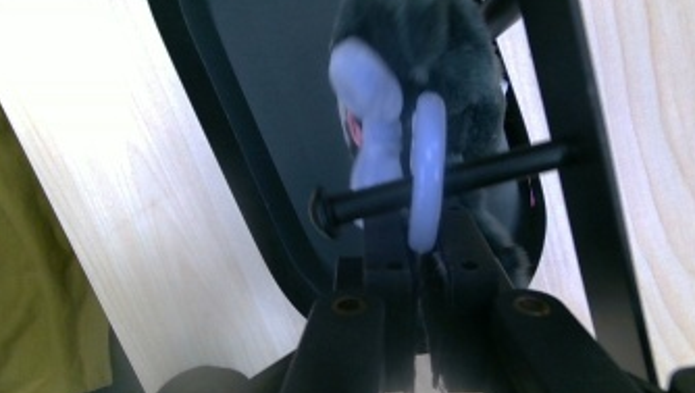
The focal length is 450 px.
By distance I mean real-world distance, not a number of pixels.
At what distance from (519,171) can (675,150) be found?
0.211 meters

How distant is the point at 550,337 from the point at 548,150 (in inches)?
1.29

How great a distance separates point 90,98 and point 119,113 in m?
0.020

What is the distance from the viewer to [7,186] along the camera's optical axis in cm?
34.6

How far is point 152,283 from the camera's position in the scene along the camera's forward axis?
304 millimetres

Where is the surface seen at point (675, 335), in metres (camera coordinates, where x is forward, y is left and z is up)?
(0.254, -0.194, -0.083)

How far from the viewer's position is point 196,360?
313 mm

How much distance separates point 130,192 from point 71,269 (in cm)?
13.3

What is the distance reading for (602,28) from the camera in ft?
0.741

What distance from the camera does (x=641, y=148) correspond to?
0.770ft

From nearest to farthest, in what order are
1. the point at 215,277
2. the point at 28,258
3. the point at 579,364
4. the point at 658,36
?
1. the point at 579,364
2. the point at 658,36
3. the point at 215,277
4. the point at 28,258

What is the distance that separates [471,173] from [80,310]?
1.321ft

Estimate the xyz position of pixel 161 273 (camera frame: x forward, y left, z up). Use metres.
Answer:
(0.302, 0.121, -0.051)

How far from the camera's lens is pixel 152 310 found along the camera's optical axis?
30.9 cm

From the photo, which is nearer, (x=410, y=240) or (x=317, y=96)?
(x=410, y=240)

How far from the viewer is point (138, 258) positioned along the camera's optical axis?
30.2 centimetres

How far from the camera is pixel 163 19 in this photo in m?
0.258

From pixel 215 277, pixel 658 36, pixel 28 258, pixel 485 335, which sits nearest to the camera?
pixel 485 335

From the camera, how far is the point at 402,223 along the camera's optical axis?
0.310 feet

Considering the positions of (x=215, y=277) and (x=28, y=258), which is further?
(x=28, y=258)

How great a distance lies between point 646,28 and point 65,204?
1.164 feet

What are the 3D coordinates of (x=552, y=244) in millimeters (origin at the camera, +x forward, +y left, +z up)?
(254, -119, -28)

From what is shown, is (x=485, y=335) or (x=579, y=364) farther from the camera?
(x=485, y=335)
